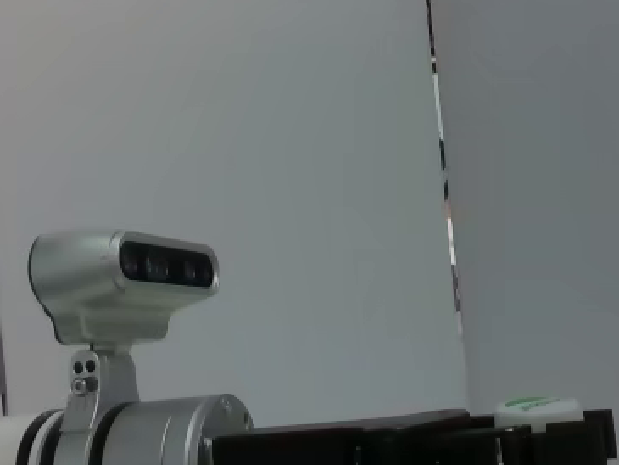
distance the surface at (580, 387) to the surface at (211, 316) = 0.309 metres
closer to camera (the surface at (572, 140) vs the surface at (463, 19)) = the surface at (572, 140)
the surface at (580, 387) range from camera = 0.787 metres
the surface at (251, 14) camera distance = 0.886 metres
